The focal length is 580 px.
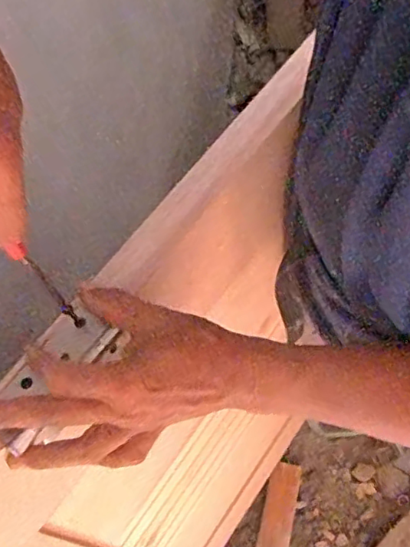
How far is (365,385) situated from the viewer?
0.354 m

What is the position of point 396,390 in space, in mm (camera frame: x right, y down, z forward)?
(121, 74, 344)

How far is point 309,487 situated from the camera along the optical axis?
114.5 cm

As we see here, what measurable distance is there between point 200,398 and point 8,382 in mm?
131

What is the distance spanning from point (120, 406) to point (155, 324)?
0.193 ft

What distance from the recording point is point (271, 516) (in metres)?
1.116

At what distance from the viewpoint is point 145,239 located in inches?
18.09

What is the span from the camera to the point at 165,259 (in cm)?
45.8

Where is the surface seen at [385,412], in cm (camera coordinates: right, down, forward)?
(11.5, 9.0, 34.8)

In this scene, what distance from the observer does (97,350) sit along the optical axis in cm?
40.4

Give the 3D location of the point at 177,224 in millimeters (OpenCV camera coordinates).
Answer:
(-19, -35, 467)

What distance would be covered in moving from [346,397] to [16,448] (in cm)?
21.2

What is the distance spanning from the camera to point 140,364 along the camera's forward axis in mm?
376

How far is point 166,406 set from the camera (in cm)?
37.3

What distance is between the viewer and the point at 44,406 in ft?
1.206
